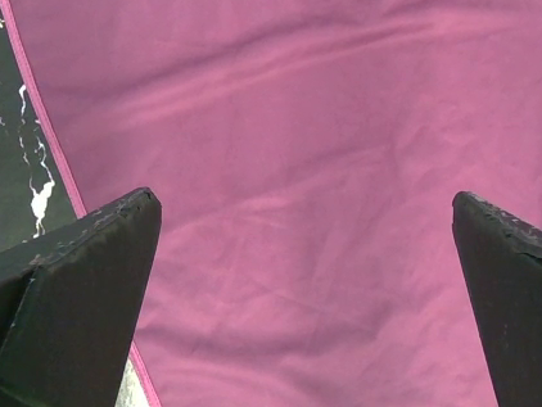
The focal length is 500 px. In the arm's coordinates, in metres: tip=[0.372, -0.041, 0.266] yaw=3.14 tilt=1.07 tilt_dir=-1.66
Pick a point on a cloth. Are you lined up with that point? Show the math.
Cloth: pixel (320, 60)
Going straight down, the gripper lands at: (260, 222)
Error right in the picture ≈ 0.047 m
Error up in the picture ≈ 0.135 m
Picture right, in the arm's axes = (cos(yaw), sin(yaw)) = (cos(3.14), sin(3.14)) = (-1.000, 0.002)
Picture up, in the arm's axes = (-sin(yaw), cos(yaw)) = (-0.002, -1.000)
Move = error right × picture right + error up × picture up = 0.047 × (-1.000, 0.002) + 0.135 × (-0.002, -1.000) = (-0.047, -0.135) m
New position = tip + move = (0.372, -0.041) + (-0.047, -0.135) = (0.325, -0.176) m
Length of the move = √((-0.047)² + (-0.135)²) = 0.143 m
Lined up (within 0.02 m)? 0.143 ≥ 0.02, so no
